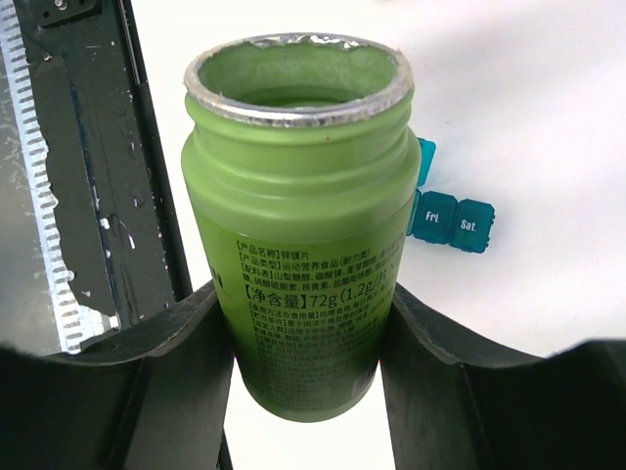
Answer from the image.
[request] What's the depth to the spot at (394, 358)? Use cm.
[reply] 10.9 cm.
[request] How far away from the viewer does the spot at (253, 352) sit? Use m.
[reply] 0.098 m.
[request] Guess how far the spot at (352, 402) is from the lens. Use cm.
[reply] 12.0 cm.
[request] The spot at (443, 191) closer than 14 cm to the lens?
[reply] No.
